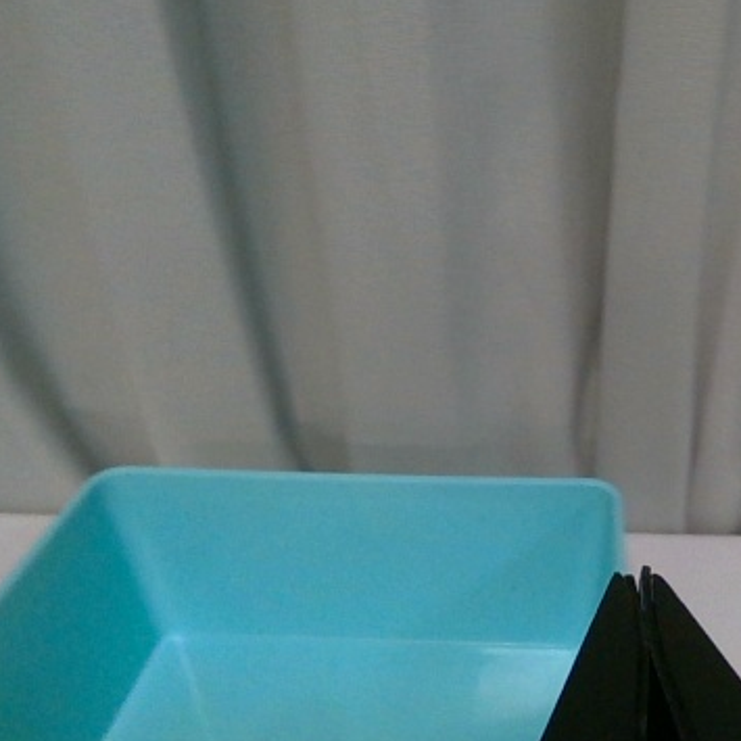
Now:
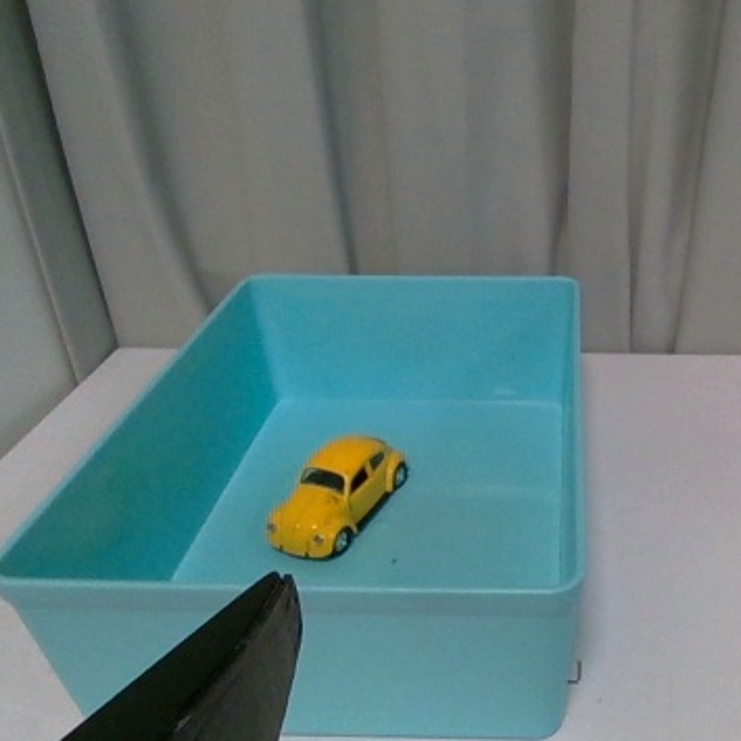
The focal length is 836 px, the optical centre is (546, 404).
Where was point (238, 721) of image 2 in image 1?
on the gripper
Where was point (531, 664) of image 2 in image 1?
out of view
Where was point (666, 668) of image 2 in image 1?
out of view
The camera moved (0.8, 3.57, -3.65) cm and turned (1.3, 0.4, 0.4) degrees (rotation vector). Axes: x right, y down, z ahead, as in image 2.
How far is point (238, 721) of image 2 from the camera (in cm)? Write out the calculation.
In image 1: it moves with the camera, so can't triangulate
Depth ≈ 8.4 cm
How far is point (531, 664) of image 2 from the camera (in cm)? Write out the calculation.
In image 1: out of view, so can't triangulate
Depth ≈ 33.7 cm
